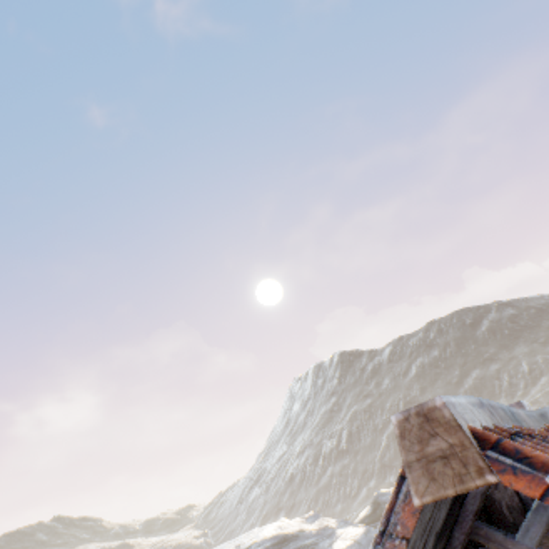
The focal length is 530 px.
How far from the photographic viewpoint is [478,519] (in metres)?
2.40

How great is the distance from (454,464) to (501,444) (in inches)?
6.4

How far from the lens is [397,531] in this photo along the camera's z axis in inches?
75.3

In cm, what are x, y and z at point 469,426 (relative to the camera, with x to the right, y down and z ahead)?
(67, 56, 194)

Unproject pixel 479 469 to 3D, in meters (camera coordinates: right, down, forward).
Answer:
(0.67, 0.67, 1.82)

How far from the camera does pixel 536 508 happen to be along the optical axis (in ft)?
7.46

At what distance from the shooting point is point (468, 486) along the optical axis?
71.7 inches

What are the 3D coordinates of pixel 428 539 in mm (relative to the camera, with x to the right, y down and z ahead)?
(592, 1077, 2100)

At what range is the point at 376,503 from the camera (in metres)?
46.6

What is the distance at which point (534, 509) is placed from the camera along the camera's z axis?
228 centimetres

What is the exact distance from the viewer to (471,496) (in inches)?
94.4

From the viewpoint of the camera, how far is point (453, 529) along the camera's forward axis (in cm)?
240

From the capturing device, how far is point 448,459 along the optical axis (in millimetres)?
1874
